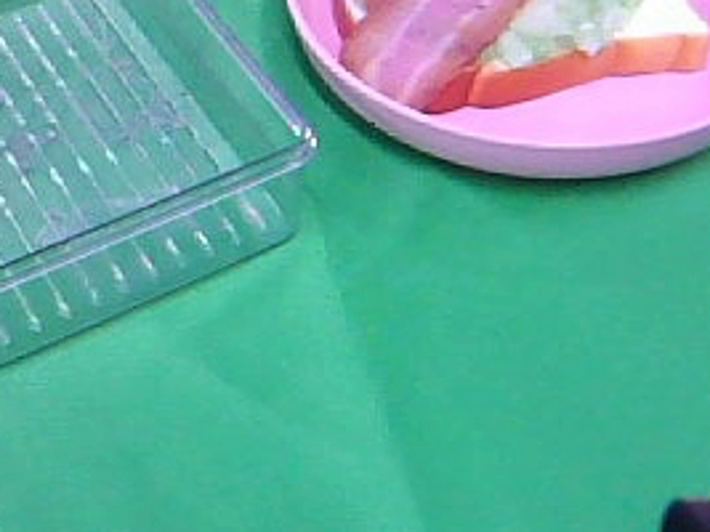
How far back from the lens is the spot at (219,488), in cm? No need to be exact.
It's about 41 cm away.

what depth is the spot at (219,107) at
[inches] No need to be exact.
20 in, roughly.

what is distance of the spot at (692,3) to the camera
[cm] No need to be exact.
The spot at (692,3) sits about 55 cm away.

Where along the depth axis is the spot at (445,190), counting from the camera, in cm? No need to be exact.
I'd say 49 cm.

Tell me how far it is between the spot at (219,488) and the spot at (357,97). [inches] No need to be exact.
~6 in

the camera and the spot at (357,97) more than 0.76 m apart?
no

